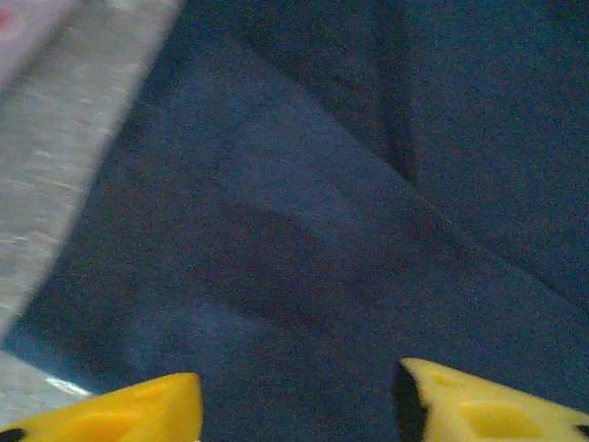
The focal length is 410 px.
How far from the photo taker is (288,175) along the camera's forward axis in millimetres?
140

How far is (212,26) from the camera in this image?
0.441 feet

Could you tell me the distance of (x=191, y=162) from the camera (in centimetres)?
13.8

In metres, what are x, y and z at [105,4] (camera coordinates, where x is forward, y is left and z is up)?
(0.132, 0.062, 0.071)

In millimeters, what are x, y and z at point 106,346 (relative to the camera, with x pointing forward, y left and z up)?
(142, 67, -45)

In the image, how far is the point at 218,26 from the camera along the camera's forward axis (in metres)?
0.134

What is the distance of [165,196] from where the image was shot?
139 millimetres

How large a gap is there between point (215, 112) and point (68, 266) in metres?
0.074

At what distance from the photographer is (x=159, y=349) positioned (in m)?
0.143

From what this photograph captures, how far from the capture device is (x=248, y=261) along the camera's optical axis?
14.2cm

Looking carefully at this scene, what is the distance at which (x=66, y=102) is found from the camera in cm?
13.5

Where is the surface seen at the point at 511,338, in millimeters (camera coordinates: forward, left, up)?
(148, -80, -43)

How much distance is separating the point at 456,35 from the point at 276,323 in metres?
0.116

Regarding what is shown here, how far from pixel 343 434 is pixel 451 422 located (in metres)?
0.098

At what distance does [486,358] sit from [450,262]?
0.129 feet

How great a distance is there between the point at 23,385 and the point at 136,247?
66 millimetres

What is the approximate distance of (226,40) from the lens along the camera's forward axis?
0.135 metres

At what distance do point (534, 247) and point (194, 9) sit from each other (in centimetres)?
14.4
